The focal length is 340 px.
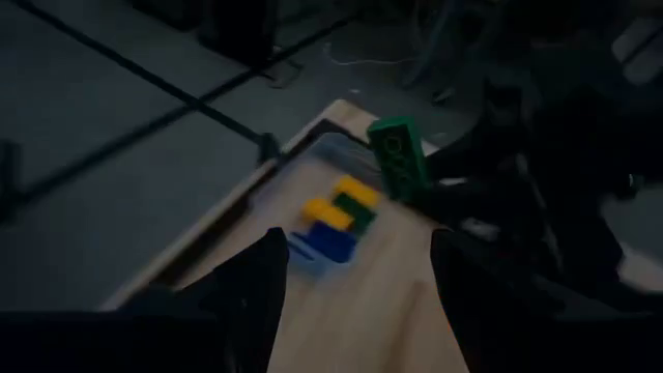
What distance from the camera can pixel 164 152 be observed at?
161.3 centimetres

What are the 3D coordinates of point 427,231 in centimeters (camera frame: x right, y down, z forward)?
(14.6, 6.6, 52.5)

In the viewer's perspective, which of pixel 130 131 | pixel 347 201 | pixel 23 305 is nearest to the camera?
pixel 347 201

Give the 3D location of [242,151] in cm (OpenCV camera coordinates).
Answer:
(-47.1, -19.6, 173.8)

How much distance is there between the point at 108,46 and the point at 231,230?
2.286m

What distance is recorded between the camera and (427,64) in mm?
2657

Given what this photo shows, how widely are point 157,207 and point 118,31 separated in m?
1.550

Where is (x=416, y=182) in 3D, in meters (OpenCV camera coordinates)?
(0.062, -0.005, 0.252)

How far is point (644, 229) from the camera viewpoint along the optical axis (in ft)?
6.275

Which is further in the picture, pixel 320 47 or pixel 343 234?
pixel 320 47

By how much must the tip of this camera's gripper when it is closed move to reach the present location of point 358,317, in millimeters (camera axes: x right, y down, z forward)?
(21, 137, 299)

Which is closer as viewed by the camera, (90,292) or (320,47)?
(90,292)

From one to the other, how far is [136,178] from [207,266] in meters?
1.303

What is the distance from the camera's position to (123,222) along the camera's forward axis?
52.37 inches

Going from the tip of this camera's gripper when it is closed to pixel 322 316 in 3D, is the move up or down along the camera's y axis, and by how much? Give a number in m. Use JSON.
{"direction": "down", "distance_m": 0.132}

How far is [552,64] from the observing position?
0.643ft

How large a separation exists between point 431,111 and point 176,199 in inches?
69.21

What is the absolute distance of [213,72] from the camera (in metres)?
2.154

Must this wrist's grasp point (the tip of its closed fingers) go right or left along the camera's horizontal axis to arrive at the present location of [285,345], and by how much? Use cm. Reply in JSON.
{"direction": "left", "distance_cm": 6.3}

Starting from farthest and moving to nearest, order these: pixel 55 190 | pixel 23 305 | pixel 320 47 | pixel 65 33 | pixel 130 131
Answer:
pixel 320 47, pixel 65 33, pixel 130 131, pixel 55 190, pixel 23 305

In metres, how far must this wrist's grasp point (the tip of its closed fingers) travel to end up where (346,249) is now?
0.332

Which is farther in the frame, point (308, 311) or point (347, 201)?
point (347, 201)

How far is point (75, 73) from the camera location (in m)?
1.845

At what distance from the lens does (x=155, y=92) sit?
6.226 feet

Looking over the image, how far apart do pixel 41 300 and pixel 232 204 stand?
108.9 cm

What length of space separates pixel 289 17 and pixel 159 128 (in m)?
1.763

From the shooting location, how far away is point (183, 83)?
2.004 metres
